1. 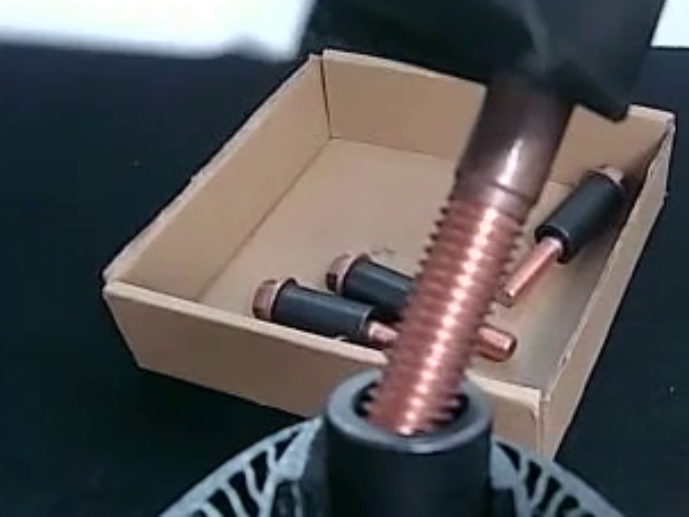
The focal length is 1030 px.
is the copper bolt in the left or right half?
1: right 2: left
1
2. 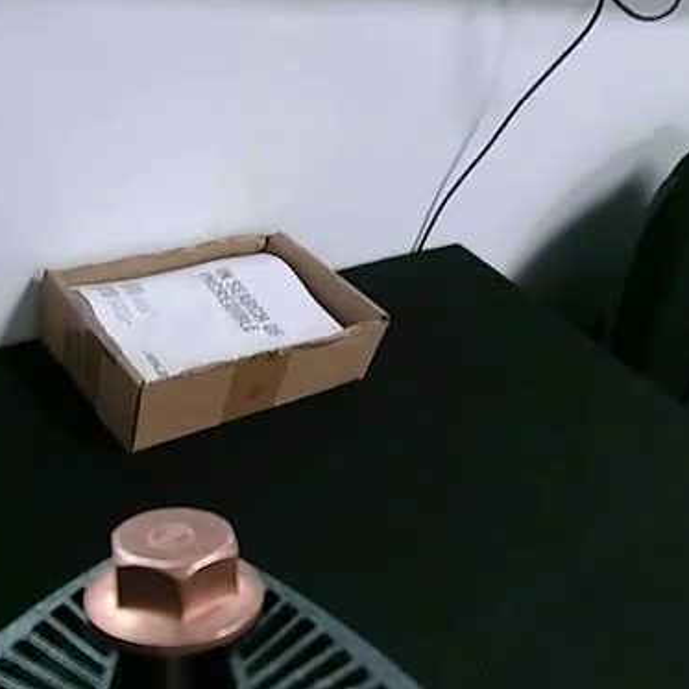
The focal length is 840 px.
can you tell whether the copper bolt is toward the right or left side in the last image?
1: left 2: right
1
